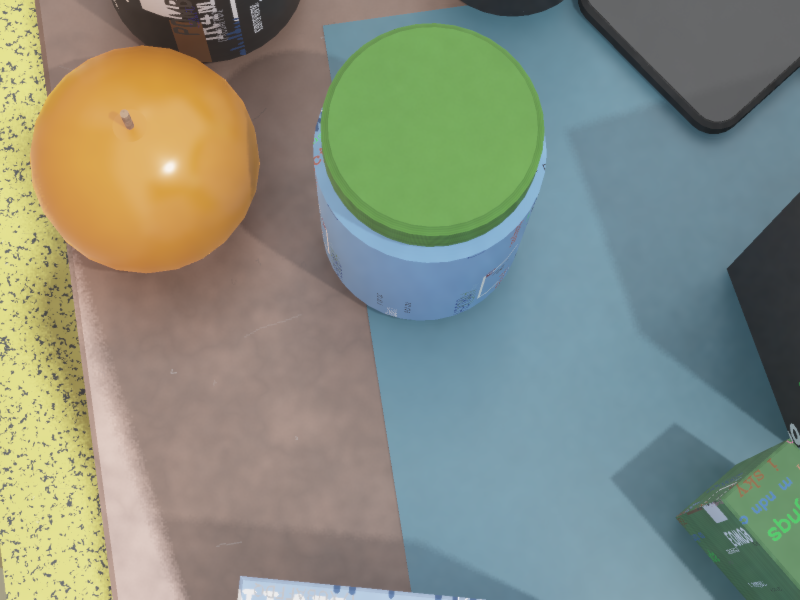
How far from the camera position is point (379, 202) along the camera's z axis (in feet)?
1.283

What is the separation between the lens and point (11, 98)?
115.5 centimetres

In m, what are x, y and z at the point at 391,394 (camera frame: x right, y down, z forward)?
(-0.003, 0.030, 0.482)

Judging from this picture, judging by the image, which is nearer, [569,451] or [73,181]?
[73,181]

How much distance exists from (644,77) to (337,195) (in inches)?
5.76

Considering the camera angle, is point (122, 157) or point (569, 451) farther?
point (569, 451)

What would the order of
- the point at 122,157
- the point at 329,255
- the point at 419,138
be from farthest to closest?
the point at 329,255 > the point at 122,157 > the point at 419,138

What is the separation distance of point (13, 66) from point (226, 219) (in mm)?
765

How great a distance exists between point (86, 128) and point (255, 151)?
0.173ft

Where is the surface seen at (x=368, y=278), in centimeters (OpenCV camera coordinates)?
(-0.9, -0.6, 44.6)

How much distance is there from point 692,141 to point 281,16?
0.143 metres

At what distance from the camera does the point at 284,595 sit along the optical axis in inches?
12.62

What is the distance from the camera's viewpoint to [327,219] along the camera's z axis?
0.431 meters

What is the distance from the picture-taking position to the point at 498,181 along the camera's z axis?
1.290 feet

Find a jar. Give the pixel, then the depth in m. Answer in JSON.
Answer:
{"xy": [427, 169], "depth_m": 0.393}

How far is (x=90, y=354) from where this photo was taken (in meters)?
0.484

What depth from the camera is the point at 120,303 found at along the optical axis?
0.488 meters

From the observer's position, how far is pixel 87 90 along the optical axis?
440 mm
